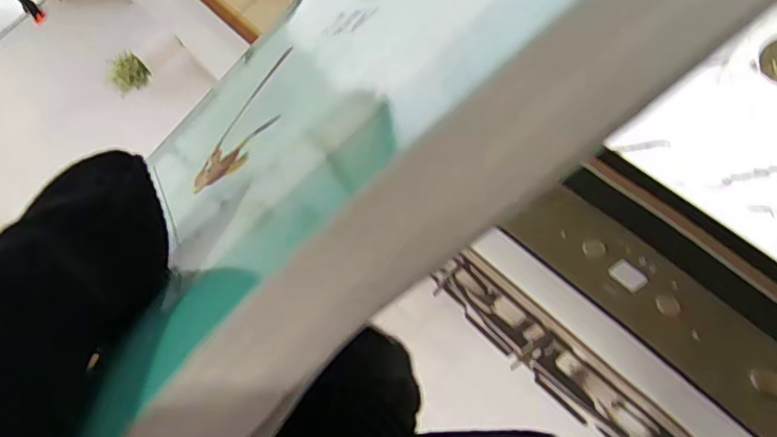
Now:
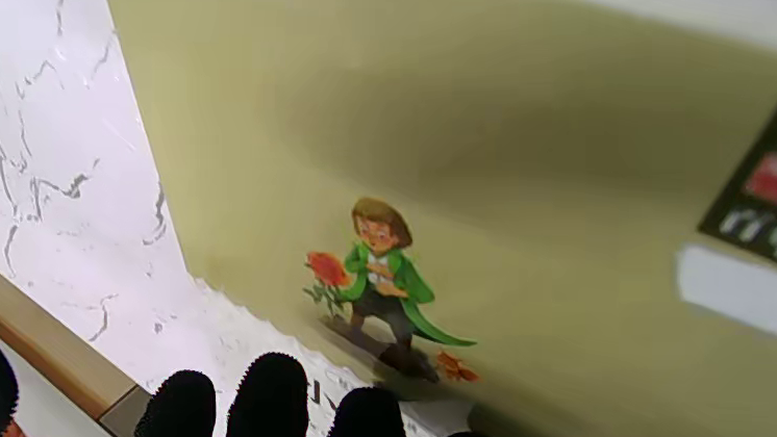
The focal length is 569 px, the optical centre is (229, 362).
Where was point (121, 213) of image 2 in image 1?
out of view
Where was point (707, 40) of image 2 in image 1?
out of view
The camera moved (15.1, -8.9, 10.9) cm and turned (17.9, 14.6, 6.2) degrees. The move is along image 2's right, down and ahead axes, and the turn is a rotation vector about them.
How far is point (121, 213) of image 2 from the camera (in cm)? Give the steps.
Match in image 1: out of view, so can't triangulate
Estimated depth: about 21.7 cm
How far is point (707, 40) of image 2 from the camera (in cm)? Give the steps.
Match in image 1: out of view, so can't triangulate
Estimated depth: about 5.7 cm
